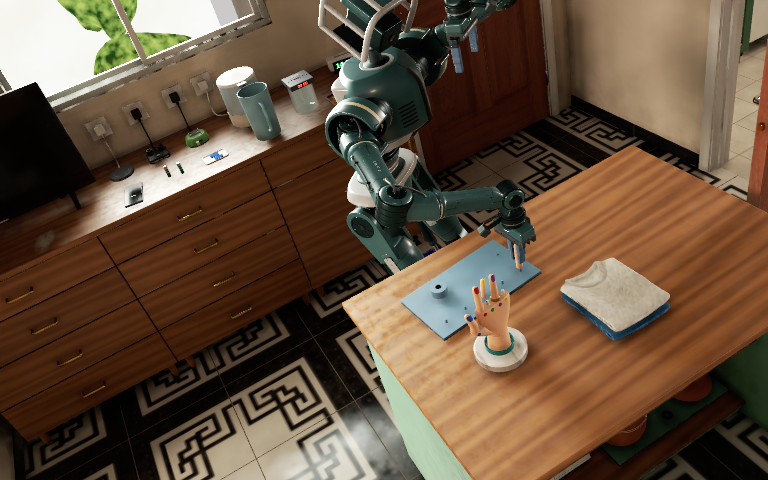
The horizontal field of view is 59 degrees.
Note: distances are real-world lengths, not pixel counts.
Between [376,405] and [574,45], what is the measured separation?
227.5 centimetres

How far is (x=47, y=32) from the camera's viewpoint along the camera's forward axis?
4.15 m

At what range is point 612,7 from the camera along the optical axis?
129.67 inches

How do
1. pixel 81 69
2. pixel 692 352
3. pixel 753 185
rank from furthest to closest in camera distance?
pixel 81 69 → pixel 753 185 → pixel 692 352

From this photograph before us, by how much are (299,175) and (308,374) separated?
0.83 m

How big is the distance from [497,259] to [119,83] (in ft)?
5.82

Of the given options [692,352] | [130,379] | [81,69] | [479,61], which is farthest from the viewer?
[81,69]

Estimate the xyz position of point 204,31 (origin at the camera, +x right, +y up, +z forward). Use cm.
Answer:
(-121.5, 141.1, 457.8)

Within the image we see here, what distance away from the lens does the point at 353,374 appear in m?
2.78

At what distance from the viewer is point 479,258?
192.9 centimetres

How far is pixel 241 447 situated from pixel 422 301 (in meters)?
1.20

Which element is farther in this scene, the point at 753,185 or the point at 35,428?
the point at 35,428

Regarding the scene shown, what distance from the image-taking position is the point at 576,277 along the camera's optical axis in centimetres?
175.9

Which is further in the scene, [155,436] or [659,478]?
[155,436]

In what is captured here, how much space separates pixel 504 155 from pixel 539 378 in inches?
91.01

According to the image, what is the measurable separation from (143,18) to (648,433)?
383.8 centimetres

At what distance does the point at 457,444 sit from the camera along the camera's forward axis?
1.50 meters

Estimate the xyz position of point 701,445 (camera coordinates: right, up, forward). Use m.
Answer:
(1.036, -0.671, 2.208)

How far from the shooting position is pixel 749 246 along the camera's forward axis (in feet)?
5.72

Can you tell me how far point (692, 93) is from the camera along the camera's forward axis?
3096mm

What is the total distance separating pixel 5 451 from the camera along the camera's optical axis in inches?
107.17

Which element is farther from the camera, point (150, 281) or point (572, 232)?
point (150, 281)

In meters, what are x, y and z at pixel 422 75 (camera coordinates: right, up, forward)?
(0.115, 0.491, 2.017)
